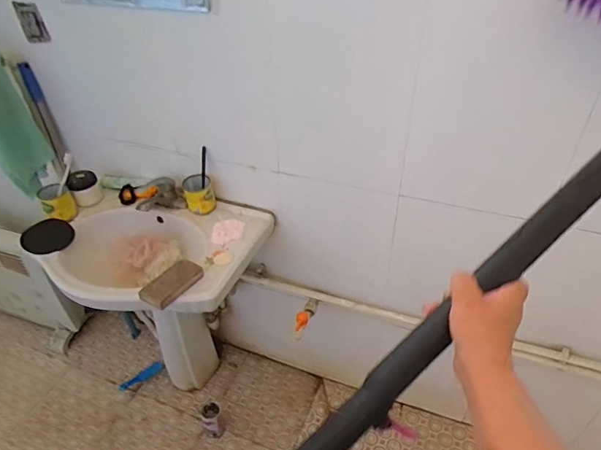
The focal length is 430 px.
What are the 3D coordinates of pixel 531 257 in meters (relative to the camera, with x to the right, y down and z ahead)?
(0.224, 0.032, 0.414)

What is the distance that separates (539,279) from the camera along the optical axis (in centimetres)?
102.1

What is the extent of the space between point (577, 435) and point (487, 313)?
119.2cm

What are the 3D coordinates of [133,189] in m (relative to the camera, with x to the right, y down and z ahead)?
(-0.497, -0.106, 1.275)

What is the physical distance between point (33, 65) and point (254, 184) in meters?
0.683

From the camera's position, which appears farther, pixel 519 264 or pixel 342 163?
pixel 342 163

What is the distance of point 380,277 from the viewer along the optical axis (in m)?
1.190

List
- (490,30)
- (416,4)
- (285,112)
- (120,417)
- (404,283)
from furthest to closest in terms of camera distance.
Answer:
(120,417), (404,283), (285,112), (490,30), (416,4)

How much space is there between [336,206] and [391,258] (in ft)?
0.659

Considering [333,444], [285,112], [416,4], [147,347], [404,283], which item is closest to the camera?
[333,444]

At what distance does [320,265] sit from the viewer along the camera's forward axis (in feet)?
4.162

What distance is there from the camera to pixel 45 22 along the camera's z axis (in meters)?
1.074

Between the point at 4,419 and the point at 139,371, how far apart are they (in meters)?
0.530

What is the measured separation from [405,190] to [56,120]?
1025mm

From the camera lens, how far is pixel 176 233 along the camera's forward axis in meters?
1.241

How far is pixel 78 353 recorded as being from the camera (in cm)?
194.4

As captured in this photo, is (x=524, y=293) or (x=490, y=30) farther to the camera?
(x=490, y=30)

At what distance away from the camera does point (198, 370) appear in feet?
5.248

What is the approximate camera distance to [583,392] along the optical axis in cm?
113.9

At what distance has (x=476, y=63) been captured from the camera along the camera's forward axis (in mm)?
859

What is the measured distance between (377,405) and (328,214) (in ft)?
2.600

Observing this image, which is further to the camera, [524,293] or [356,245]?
[356,245]

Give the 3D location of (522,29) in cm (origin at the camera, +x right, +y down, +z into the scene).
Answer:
(43.2, -38.0, 83.7)
